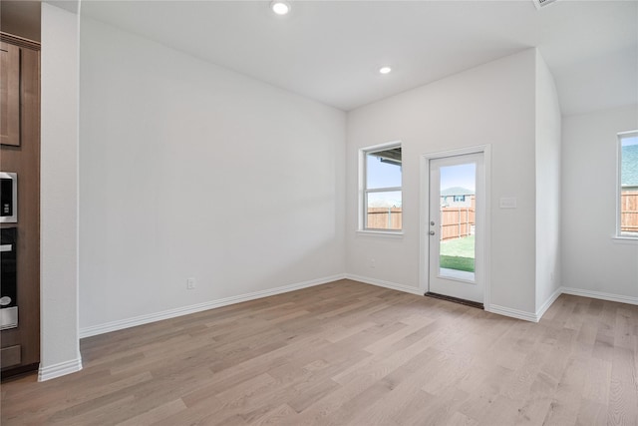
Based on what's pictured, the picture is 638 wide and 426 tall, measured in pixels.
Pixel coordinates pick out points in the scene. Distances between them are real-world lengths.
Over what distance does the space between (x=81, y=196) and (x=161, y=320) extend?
148 centimetres

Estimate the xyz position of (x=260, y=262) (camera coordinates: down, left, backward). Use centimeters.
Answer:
(69, 81, -394)

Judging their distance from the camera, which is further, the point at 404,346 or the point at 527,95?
the point at 527,95

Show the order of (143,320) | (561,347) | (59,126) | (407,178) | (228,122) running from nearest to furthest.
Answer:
1. (59,126)
2. (561,347)
3. (143,320)
4. (228,122)
5. (407,178)

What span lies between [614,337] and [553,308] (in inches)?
32.8

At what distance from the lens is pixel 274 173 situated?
13.5 ft

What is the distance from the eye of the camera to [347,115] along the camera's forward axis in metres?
5.18

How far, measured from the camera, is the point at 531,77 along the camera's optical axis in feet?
10.2

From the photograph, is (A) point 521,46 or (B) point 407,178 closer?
(A) point 521,46

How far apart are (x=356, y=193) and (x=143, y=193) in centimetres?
324

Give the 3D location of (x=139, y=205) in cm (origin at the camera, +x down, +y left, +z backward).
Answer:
(-8, 189, -296)

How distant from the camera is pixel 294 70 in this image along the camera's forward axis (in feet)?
12.1

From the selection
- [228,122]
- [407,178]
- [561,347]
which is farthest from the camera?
[407,178]

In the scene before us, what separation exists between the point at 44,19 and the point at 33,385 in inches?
99.5

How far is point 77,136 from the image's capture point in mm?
2117

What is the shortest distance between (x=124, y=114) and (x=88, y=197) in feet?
2.94

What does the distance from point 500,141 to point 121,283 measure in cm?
445

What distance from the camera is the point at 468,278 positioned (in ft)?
12.3

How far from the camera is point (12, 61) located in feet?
6.52

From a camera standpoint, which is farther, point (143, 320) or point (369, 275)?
point (369, 275)

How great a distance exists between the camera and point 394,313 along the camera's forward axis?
131 inches

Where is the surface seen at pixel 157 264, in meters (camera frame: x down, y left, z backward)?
(0.56, 1.76, -3.07)

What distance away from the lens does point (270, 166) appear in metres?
4.07
